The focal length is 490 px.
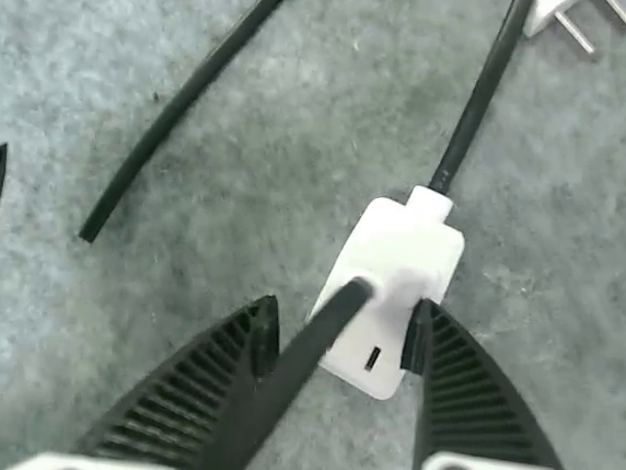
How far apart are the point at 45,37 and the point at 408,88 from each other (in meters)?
0.121

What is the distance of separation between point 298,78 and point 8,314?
4.95 inches

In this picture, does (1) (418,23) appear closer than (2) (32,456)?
Yes

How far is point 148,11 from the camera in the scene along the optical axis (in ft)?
0.524

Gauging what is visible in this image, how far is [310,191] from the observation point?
0.153 meters

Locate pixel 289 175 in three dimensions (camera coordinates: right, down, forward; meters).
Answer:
(-0.007, -0.018, 0.154)

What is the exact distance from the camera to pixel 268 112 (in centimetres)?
15.4

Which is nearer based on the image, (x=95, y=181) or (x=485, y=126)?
(x=485, y=126)

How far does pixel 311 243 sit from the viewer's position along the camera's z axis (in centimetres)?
15.4

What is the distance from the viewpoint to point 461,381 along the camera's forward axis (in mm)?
96

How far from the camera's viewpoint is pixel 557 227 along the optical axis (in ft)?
0.464

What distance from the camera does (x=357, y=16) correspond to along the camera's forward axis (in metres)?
0.148

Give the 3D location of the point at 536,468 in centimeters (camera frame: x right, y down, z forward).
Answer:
(3.5, 3.6, 7.7)

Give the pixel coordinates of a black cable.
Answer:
(288,365)

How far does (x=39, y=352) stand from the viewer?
0.551 ft

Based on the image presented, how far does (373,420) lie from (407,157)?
81 mm

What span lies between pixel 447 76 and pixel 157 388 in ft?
0.375
